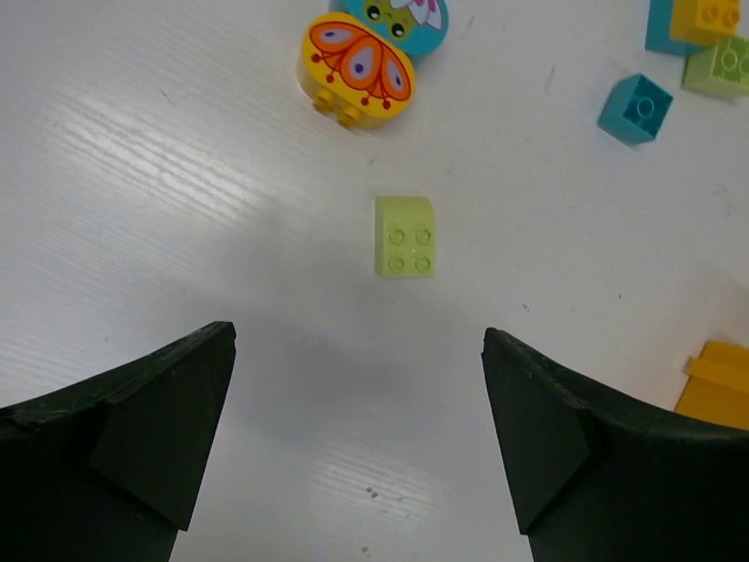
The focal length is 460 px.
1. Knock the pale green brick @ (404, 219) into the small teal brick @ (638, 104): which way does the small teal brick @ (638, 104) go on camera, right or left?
right
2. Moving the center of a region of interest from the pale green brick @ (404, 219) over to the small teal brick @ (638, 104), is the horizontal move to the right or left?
right
